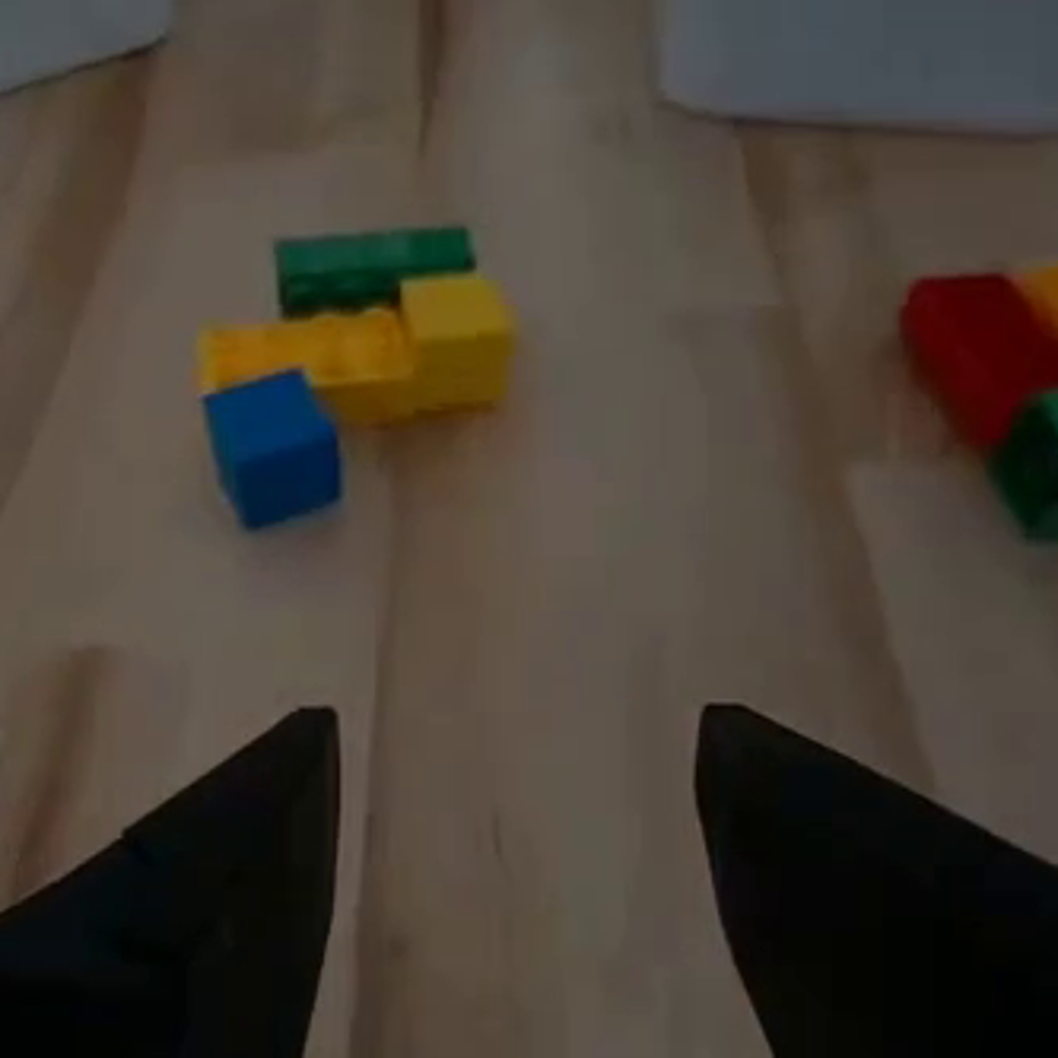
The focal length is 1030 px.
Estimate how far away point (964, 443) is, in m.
0.326
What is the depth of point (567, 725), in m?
0.261
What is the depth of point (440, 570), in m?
0.291
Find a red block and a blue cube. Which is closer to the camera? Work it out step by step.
Red block: at (986, 351), depth ≈ 31.8 cm
Blue cube: at (274, 440), depth ≈ 28.0 cm
Depths: 28.0 < 31.8
Answer: blue cube
